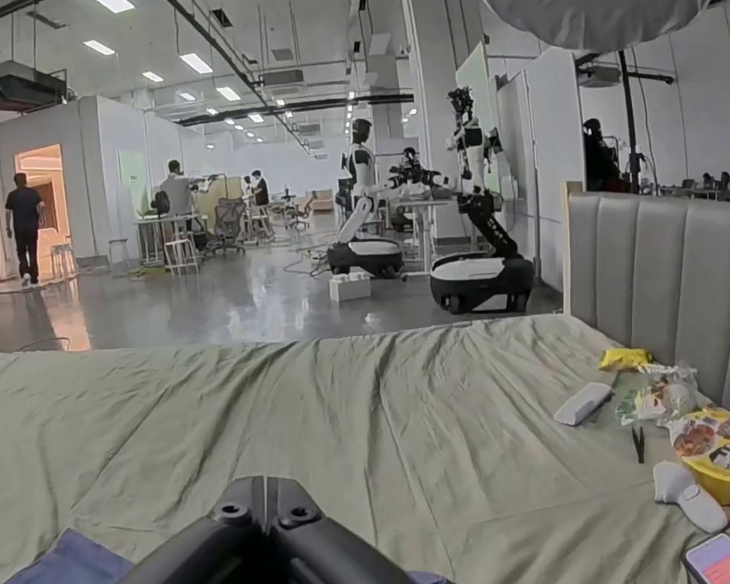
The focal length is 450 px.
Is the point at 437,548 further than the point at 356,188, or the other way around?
the point at 356,188

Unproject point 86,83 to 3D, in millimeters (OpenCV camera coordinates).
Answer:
(-4899, -3887, 6548)

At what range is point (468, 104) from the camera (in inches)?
115.51

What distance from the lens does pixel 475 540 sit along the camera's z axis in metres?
0.48

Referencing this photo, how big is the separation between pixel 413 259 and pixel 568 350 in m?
3.98

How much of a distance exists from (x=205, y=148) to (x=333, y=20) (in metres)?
3.41

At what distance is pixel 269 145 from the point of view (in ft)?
24.14

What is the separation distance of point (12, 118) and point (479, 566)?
355.80 inches

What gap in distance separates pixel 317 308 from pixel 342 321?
470mm

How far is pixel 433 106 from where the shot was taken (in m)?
5.84

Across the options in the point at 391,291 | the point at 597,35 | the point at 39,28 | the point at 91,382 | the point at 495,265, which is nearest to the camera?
the point at 91,382

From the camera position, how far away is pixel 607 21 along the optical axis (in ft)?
3.44

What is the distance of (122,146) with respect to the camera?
261.97 inches

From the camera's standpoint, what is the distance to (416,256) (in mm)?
5084

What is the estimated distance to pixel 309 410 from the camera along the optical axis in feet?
2.68

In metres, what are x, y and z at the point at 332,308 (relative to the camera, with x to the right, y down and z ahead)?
(-0.254, 0.128, 3.550)

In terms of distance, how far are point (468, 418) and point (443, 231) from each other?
16.189 feet

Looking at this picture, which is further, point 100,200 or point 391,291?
point 100,200

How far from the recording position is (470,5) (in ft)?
18.28

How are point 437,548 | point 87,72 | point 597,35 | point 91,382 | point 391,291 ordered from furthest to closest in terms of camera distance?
point 87,72 → point 391,291 → point 597,35 → point 91,382 → point 437,548

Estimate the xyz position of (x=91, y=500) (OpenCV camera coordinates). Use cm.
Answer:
(-37.4, 30.4, 51.2)

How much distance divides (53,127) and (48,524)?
8.02 m

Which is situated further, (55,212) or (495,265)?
(55,212)
